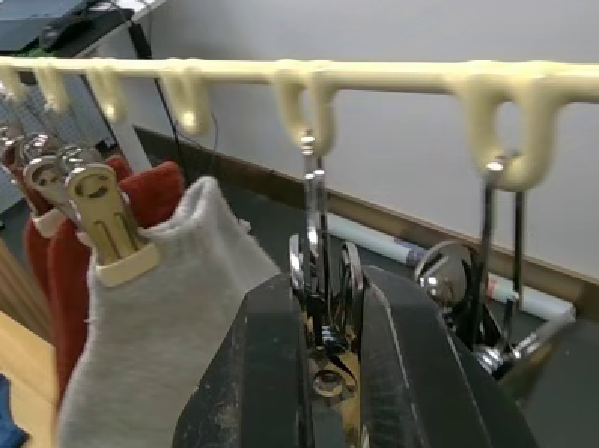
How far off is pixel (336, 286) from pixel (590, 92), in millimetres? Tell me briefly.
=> 54 mm or so.
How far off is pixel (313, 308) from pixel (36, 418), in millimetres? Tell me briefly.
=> 394 mm or so.
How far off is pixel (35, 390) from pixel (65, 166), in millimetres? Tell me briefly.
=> 328 mm or so.
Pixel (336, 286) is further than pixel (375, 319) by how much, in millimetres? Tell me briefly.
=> Roughly 24 mm farther from the camera.
